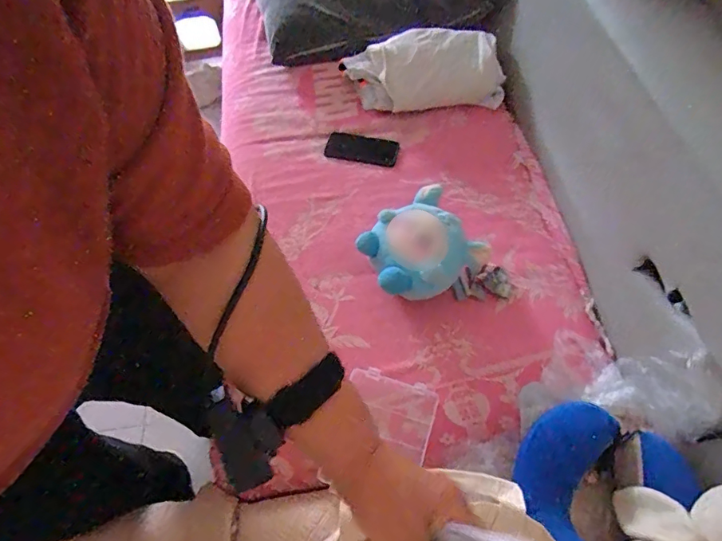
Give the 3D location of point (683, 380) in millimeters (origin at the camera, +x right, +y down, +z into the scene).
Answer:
(484, 165, 699)

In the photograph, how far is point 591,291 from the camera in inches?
34.66

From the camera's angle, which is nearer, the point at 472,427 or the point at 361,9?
the point at 472,427

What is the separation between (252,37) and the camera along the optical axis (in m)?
1.225

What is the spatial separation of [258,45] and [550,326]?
3.205 feet

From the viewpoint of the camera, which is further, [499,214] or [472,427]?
[499,214]

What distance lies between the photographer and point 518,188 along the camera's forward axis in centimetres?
101.0

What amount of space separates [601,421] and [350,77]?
874 millimetres

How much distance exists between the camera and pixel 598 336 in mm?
824

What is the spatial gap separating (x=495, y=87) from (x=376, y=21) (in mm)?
329

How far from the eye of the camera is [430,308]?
2.776 feet

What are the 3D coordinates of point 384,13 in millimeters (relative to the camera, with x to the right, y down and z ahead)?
(58, -617, 1136)

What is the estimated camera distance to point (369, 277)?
2.945 ft

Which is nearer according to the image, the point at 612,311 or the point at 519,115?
the point at 612,311

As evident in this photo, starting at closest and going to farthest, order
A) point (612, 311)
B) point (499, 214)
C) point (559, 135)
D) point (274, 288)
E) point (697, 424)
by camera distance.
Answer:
point (274, 288) → point (697, 424) → point (612, 311) → point (499, 214) → point (559, 135)

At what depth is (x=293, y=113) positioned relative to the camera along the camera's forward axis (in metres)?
1.081

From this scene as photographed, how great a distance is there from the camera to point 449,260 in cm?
77.8

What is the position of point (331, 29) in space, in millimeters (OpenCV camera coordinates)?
(-70, -577, 1131)

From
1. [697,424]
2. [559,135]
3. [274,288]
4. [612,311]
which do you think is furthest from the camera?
[559,135]

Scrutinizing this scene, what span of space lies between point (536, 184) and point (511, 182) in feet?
0.167

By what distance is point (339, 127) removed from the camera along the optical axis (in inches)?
42.01

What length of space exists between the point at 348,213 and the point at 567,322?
0.461 metres

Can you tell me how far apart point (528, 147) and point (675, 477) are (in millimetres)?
685
